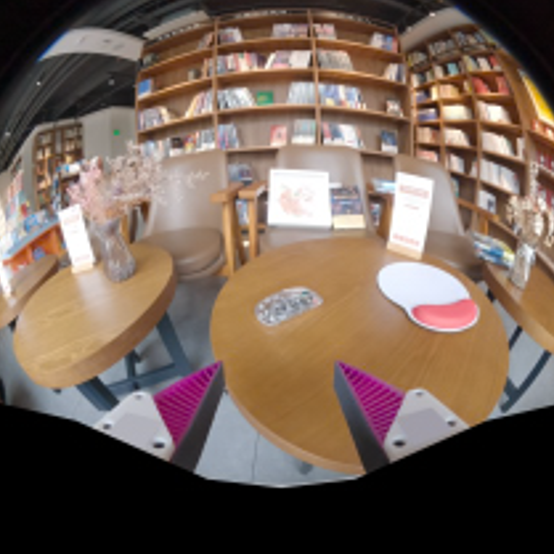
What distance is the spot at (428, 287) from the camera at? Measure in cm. 42.8 cm
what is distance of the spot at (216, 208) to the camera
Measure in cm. 114.6 cm
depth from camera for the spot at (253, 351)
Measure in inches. 12.5 in
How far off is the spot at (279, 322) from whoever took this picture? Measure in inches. 14.2 in
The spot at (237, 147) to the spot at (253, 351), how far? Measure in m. 1.990 m
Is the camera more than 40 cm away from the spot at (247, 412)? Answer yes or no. No
